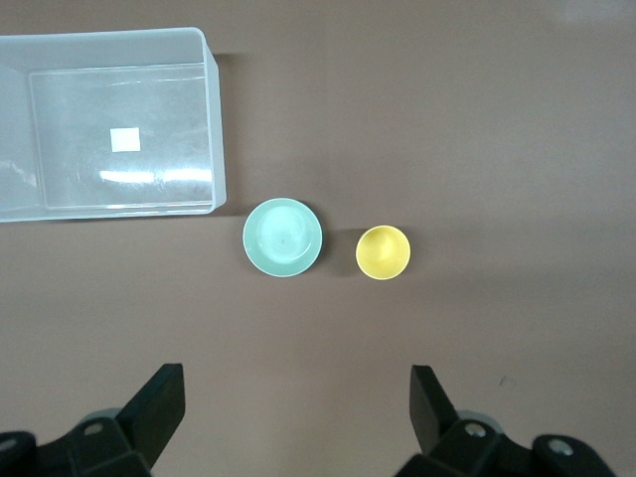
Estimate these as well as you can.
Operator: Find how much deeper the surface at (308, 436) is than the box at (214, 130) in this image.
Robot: Roughly 110 mm farther from the camera.
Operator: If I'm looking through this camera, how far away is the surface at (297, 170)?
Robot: About 613 mm.
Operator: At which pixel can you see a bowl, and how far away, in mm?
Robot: (283, 238), 625 mm
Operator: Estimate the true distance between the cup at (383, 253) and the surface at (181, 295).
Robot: I'd say 337 mm.
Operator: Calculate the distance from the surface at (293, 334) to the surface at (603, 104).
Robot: ~613 mm
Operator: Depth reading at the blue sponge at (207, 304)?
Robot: I'd need a view that shows the blue sponge, and this one doesn't.
